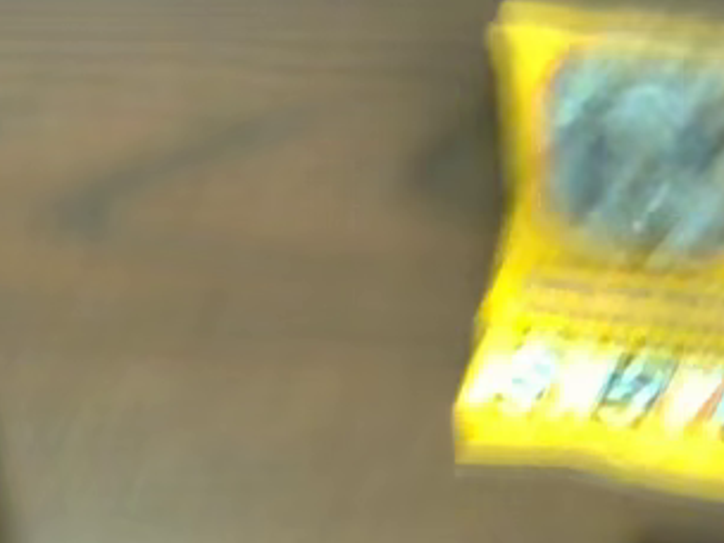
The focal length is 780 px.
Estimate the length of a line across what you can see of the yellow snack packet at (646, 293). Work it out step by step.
Real size ≈ 16.6 cm
Endpoints: (628, 481), (673, 16)
Size in the image = √((673 − 628)² + (481 − 16)²) = 467 px
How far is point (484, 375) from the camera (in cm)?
25.3
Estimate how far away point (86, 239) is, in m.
0.288
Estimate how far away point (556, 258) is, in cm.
25.5
